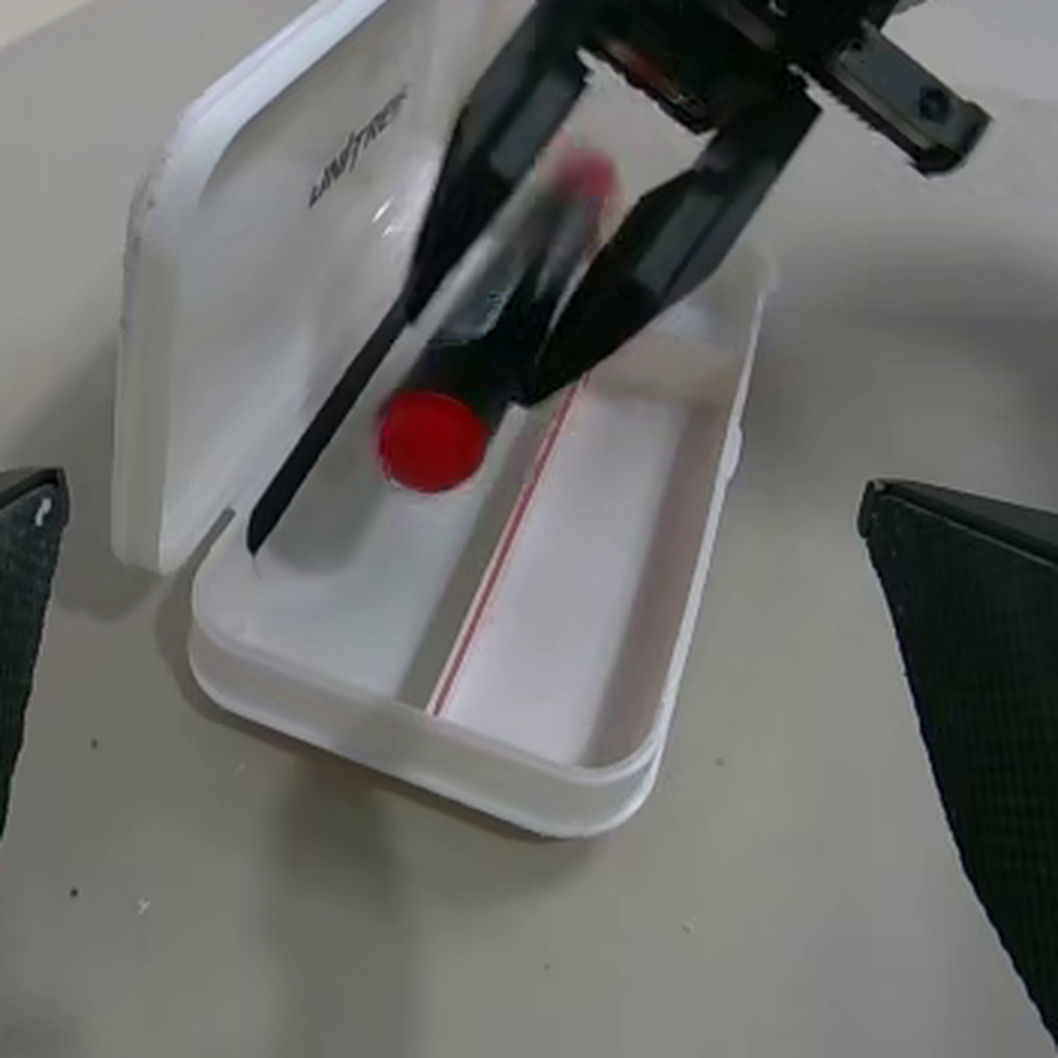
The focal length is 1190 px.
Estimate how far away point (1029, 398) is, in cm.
30.8
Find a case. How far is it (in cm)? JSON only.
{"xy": [482, 644], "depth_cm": 22.4}
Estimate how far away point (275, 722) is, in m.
0.204
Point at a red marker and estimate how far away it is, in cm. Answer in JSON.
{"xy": [440, 419], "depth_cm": 20.3}
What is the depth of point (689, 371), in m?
0.287
